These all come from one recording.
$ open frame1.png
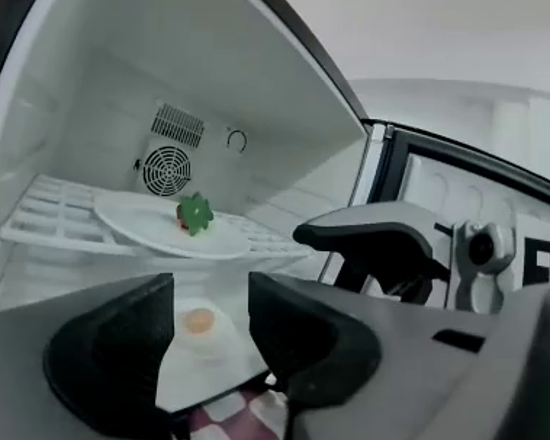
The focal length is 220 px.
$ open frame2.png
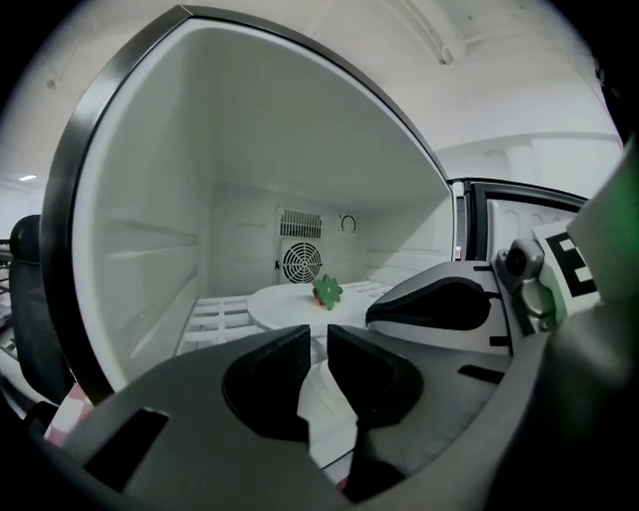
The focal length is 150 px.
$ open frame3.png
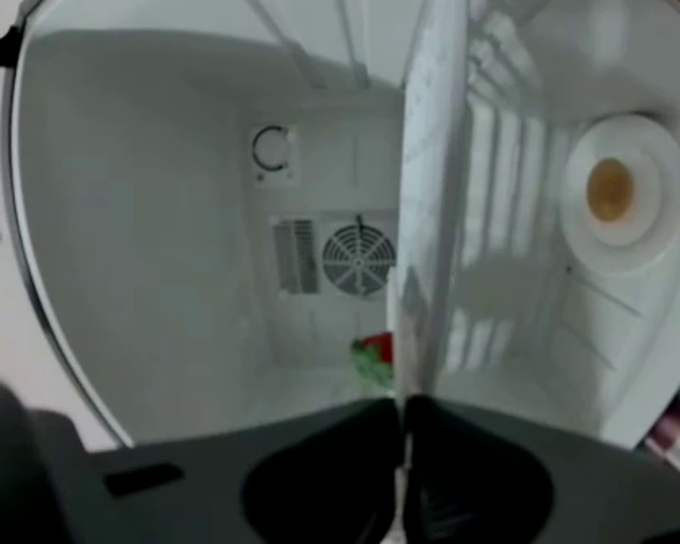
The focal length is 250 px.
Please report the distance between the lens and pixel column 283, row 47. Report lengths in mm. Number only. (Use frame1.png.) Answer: 144
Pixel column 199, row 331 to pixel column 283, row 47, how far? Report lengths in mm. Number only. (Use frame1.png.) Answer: 407
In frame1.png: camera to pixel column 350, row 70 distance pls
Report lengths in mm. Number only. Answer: 1535
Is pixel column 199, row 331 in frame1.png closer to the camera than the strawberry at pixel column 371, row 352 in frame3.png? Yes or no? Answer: No
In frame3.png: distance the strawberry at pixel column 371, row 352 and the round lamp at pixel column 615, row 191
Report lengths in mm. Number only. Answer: 239
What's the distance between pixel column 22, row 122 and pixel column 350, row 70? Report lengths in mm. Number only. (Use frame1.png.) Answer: 2013
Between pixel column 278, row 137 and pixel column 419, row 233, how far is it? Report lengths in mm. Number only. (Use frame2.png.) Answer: 278
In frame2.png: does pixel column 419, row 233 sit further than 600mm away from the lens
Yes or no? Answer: No
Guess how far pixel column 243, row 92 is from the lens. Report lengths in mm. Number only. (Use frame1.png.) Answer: 243
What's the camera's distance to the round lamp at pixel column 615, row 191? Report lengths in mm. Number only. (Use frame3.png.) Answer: 119
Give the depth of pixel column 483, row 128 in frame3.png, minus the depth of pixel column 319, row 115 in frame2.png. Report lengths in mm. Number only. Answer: 114
